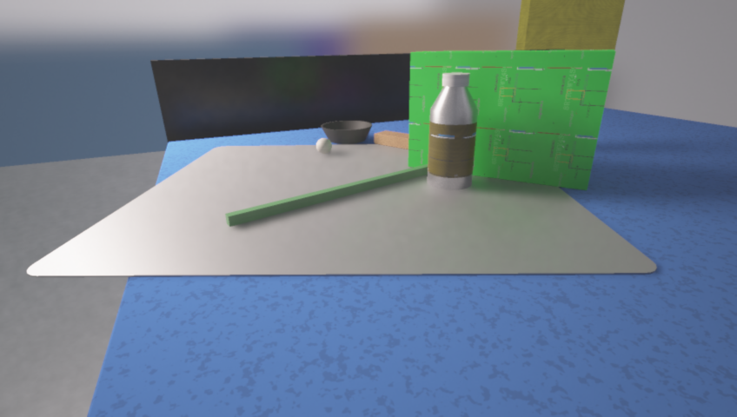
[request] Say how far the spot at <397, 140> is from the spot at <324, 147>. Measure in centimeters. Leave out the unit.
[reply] 13
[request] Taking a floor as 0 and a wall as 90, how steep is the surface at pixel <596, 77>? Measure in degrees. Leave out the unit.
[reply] 90
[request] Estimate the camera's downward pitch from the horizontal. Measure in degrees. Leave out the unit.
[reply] 23
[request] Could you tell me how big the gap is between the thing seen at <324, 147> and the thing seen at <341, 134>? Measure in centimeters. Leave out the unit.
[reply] 5
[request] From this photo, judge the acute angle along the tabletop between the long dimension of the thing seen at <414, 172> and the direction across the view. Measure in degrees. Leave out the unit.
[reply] 36
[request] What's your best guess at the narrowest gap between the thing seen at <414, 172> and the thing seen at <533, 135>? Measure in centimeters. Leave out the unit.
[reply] 1
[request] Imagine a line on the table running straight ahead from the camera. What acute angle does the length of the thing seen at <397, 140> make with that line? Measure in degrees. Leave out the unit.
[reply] 50
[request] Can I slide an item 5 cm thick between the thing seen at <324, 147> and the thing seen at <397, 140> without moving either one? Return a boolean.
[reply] true
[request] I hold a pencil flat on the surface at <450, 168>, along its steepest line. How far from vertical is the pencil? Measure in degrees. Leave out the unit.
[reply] 0
